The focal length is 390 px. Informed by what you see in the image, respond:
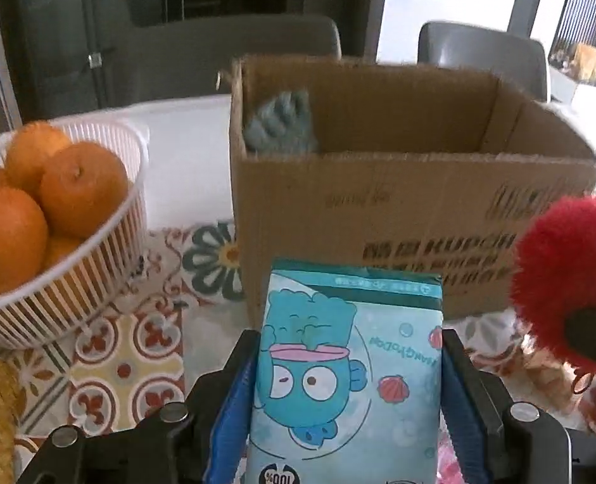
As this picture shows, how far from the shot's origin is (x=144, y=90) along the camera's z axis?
54.8 centimetres

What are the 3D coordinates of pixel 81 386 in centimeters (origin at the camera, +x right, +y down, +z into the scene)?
(-16.2, 10.4, 24.0)

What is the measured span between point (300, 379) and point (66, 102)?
169.5 cm

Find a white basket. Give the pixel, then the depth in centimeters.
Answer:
(36, 310), 22.8 centimeters

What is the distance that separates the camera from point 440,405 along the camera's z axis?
94mm

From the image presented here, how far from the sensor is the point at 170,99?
562 mm

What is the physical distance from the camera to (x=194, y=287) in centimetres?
30.9

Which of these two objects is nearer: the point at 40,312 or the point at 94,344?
the point at 40,312

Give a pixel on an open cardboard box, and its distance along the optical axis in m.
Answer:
(403, 203), 0.190 m

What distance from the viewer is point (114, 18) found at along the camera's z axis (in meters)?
1.161

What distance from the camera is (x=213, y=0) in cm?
263.3

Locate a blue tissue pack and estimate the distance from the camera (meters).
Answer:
(346, 380), 0.097 meters

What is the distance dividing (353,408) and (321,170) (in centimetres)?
10.8

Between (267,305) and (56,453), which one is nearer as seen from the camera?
(56,453)

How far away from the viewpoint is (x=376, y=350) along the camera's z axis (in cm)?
10.1

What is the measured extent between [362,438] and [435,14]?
158.4 centimetres

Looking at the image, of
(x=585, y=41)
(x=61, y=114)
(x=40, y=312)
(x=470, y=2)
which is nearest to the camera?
(x=40, y=312)

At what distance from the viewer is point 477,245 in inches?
8.74

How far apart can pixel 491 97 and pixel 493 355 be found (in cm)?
22.4

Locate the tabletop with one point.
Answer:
[131,367]

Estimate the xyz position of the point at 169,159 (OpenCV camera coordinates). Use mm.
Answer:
(-155, -97, 442)
